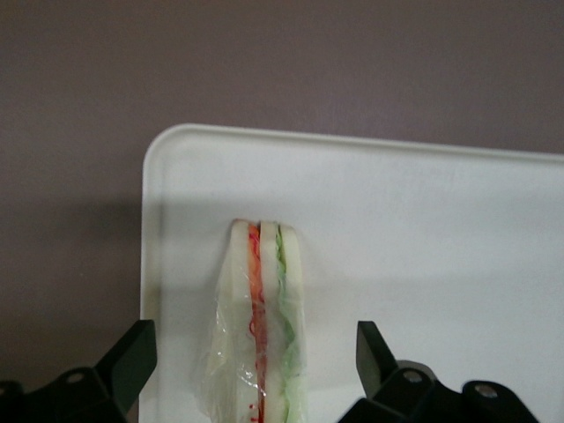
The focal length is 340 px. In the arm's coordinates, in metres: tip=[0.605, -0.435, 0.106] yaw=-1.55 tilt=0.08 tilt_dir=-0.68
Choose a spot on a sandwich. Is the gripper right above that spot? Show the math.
Sandwich: pixel (263, 322)
Going straight down, the gripper lands at: (260, 287)
Gap right in the picture ≈ 0.003 m
Gap up in the picture ≈ -0.017 m
Picture right, in the arm's axes = (cos(yaw), sin(yaw)) = (cos(-1.55), sin(-1.55)) = (0.021, -1.000)
Picture up, in the arm's axes = (-sin(yaw), cos(yaw)) = (1.000, 0.021)
Move = gap right × picture right + gap up × picture up = 0.003 × (0.021, -1.000) + (-0.017) × (1.000, 0.021) = (-0.017, -0.003) m
Target = tip + move = (0.605, -0.435) + (-0.017, -0.003) = (0.588, -0.438) m
Distance to move = √((-0.017)² + (-0.003)²) = 0.017 m
Lined up (within 0.02 m)? 0.017 < 0.02, so yes
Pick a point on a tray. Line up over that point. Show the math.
Tray: pixel (422, 229)
Going straight down, the gripper lands at: (260, 287)
Gap right in the picture ≈ 0.128 m
Gap up in the picture ≈ 0.030 m
Picture right, in the arm's axes = (cos(yaw), sin(yaw)) = (cos(-1.55), sin(-1.55)) = (0.021, -1.000)
Picture up, in the arm's axes = (-sin(yaw), cos(yaw)) = (1.000, 0.021)
Move = gap right × picture right + gap up × picture up = 0.128 × (0.021, -1.000) + 0.030 × (1.000, 0.021) = (0.033, -0.127) m
Target = tip + move = (0.605, -0.435) + (0.033, -0.127) = (0.638, -0.562) m
Distance to move = √(0.033² + (-0.127)²) = 0.131 m
Already lined up (within 0.02 m)? 0.131 ≥ 0.02, so no
